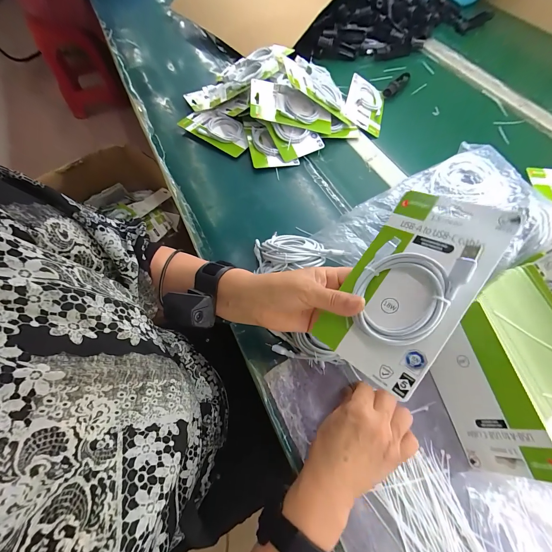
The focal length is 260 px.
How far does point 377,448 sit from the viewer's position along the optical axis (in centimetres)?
26.2

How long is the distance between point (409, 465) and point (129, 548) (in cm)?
29.5

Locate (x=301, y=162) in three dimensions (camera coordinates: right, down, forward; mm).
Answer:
(55, -245, 558)

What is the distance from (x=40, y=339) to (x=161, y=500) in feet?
0.486

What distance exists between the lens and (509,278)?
1.072 feet

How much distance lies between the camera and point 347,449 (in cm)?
26.0

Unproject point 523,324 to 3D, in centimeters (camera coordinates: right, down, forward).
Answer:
(28.7, 5.6, 30.1)

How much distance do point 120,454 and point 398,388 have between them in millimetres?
221

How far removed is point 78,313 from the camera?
0.628 feet

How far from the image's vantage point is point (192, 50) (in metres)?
0.843

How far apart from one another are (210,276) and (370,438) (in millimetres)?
237

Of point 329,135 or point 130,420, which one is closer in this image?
point 130,420

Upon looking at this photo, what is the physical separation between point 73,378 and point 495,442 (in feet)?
1.373

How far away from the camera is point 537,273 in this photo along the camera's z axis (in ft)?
1.051

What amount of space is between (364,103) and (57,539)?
0.804 metres

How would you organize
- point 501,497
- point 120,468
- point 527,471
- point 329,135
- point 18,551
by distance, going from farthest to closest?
point 329,135
point 501,497
point 527,471
point 120,468
point 18,551

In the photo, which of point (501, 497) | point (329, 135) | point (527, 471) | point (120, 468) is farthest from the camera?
point (329, 135)

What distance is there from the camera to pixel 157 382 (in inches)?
9.19

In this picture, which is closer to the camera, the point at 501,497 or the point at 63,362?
the point at 63,362

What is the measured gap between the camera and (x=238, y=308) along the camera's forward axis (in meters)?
0.283

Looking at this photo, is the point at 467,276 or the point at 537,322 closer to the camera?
the point at 467,276

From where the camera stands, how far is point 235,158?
1.889ft

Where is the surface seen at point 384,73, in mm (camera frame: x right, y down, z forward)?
(302, -566, 726)
